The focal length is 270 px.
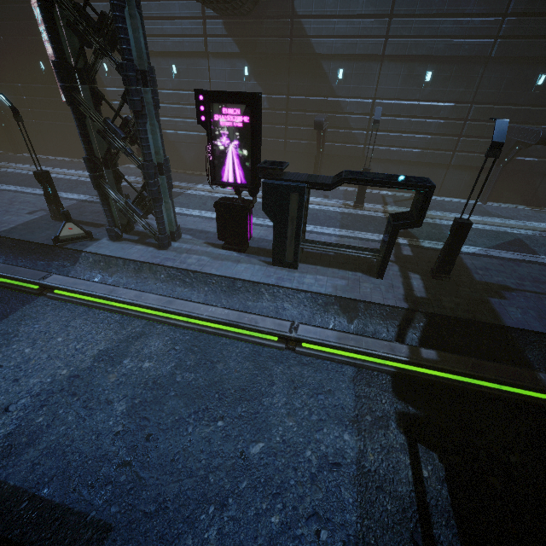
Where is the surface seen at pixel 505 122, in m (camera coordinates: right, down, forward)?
(7.14, -4.62, 8.38)

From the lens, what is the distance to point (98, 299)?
34.6 feet

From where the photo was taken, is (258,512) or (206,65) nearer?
(258,512)

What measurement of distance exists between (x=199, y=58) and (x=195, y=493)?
24928 mm

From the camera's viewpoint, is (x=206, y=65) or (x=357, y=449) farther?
(x=206, y=65)

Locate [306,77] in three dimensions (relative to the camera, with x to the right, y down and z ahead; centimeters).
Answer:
(233, -1351, 1884)

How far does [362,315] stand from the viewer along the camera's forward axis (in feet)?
32.1

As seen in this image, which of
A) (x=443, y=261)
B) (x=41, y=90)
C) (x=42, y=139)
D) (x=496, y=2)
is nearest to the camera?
(x=443, y=261)

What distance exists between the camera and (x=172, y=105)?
2184cm

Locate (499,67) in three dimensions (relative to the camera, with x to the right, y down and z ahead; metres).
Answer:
(13.52, -12.25, 16.30)

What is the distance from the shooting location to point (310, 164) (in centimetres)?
2177

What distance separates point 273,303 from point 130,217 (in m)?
7.29

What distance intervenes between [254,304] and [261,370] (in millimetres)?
2721

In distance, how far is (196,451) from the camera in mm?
6457

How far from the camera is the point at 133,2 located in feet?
27.6

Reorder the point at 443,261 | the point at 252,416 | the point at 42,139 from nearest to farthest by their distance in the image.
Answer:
1. the point at 252,416
2. the point at 443,261
3. the point at 42,139

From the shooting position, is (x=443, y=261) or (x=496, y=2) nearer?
(x=443, y=261)

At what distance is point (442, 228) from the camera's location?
15.5 m

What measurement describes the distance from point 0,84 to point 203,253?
1159 inches

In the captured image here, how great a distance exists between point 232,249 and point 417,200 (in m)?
7.58

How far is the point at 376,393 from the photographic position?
7.89 m

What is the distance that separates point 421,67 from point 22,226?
80.7 ft

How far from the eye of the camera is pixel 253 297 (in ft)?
34.5
